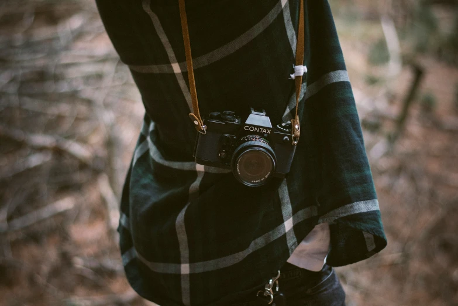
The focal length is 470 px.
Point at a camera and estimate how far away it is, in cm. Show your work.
Location: (245, 146)
Endpoints: (197, 137), (293, 155)
Apparent span = sqrt((293 - 197)^2 + (155 - 137)^2) = 98 px
Real span ≈ 13.6 cm
Distance from the camera = focal length * real span / apparent span = 470 * 13.6 / 98 = 65.2 cm
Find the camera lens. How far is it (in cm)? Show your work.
Location: (253, 160)
Endpoints: (251, 186), (255, 135)
Apparent span = sqrt((255 - 251)^2 + (186 - 135)^2) = 51 px
Real span ≈ 6.9 cm
Distance from the camera = focal length * real span / apparent span = 470 * 6.9 / 51 = 63.6 cm
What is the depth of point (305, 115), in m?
0.673
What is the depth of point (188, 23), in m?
0.605
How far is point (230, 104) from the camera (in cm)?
65.6
